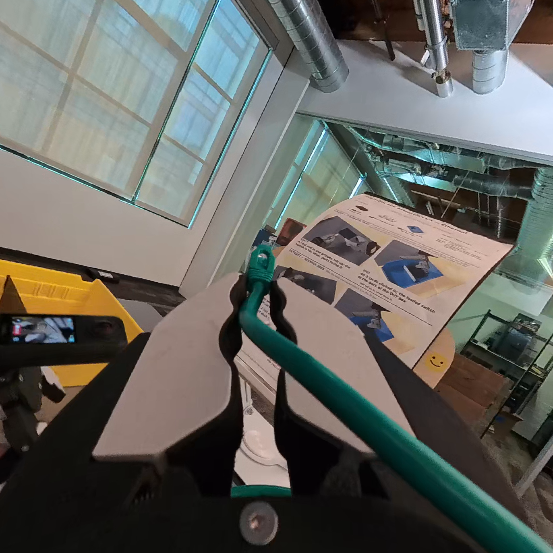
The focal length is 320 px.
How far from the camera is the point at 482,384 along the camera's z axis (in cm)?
229.0

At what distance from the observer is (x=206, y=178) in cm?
363.7

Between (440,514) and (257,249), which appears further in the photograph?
(257,249)

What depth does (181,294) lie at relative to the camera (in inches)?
151.33

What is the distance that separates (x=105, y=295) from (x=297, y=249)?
1.206 ft

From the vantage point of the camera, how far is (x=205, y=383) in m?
0.077

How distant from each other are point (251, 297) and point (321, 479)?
6.8 cm

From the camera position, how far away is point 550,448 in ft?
9.683

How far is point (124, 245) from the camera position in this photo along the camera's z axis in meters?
3.155

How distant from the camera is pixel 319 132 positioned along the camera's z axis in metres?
4.640

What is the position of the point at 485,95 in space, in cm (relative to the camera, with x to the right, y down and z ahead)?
(158.2, -137.0, 265.1)

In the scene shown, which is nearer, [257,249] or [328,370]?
[328,370]

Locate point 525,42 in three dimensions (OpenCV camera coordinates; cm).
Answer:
(182.2, -171.2, 260.1)

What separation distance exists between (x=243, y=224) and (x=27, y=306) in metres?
3.398

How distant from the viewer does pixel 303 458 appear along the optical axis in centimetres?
7.0

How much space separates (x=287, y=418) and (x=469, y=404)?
9.060 feet

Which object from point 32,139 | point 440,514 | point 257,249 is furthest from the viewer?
point 32,139

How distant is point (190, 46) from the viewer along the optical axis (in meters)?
2.960

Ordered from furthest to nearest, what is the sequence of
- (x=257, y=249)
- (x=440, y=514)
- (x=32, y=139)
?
(x=32, y=139) > (x=257, y=249) > (x=440, y=514)

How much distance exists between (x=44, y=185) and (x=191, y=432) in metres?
3.094

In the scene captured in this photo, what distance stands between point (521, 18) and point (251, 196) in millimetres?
2361

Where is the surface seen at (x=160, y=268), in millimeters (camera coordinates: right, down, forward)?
(-1301, -83, 3568)
